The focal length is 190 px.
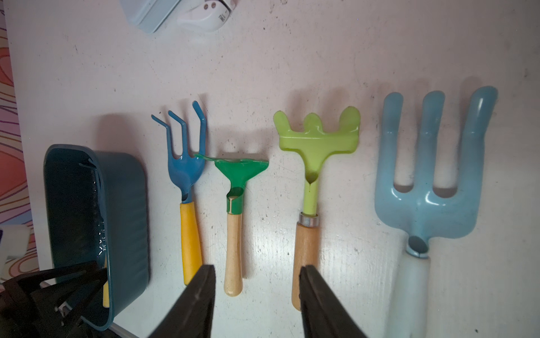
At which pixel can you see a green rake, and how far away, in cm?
(237, 172), 22.0 cm

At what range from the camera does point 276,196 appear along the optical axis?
21.0 cm

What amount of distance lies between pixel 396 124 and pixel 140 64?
33.6cm

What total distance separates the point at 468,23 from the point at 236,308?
1.124ft

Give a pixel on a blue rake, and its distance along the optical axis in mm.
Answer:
[187, 167], 248 mm

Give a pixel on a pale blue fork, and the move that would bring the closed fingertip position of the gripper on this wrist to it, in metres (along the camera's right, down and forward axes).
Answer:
[429,191], offset (0.134, -0.034, 0.055)

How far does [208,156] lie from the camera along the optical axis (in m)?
0.229

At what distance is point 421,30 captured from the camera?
150 millimetres

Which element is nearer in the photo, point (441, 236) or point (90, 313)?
point (441, 236)

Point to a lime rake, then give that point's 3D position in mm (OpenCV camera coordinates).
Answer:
(317, 140), at (53, -25, 177)

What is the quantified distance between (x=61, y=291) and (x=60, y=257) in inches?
4.76

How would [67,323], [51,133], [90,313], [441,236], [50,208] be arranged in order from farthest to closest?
[51,133] → [50,208] → [90,313] → [67,323] → [441,236]

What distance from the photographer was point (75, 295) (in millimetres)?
265

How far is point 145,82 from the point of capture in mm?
280

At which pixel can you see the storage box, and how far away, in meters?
[126,210], 0.257 meters

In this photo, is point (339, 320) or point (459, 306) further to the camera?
point (459, 306)

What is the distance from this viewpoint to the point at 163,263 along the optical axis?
0.298 metres

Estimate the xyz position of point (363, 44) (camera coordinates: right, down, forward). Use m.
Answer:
(0.091, -0.102, 0.166)

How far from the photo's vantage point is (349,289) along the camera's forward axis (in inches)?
7.35

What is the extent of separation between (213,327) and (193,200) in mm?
168

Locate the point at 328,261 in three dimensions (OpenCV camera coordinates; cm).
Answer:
(6.9, 8.8, 19.3)

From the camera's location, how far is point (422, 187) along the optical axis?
152 mm
